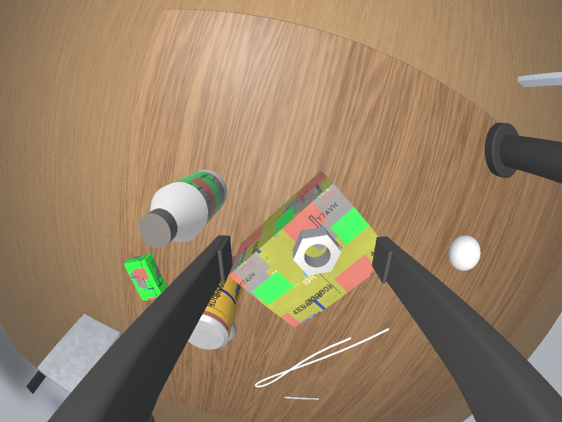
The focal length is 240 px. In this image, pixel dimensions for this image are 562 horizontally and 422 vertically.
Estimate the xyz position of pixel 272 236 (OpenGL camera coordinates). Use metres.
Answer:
(-0.008, -0.025, -0.231)

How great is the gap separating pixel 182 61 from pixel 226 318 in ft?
1.017

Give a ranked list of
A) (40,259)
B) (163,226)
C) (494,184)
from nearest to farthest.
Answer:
(163,226), (494,184), (40,259)

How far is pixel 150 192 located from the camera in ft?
0.997

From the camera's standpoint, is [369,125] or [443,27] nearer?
[369,125]

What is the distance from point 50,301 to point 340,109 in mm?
2739

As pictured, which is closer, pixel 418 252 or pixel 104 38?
pixel 418 252

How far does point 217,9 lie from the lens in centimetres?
82.0

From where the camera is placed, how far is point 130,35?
839 mm

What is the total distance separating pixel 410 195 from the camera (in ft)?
0.982

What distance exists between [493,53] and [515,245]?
1.356m

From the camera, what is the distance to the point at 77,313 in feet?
4.662

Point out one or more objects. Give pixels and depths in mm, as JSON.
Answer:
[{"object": "box", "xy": [278, 240], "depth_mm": 231}, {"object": "nut", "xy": [320, 260], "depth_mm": 227}, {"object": "ball", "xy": [464, 252], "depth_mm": 276}, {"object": "bottle", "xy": [183, 208], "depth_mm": 192}, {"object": "can", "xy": [218, 316], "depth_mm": 212}]

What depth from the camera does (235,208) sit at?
1.014ft

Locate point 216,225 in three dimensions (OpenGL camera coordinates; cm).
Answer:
(-8.7, -2.0, -31.7)

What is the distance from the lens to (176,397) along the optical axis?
475 millimetres

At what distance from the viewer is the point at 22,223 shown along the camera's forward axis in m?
1.183

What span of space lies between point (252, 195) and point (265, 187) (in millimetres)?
20
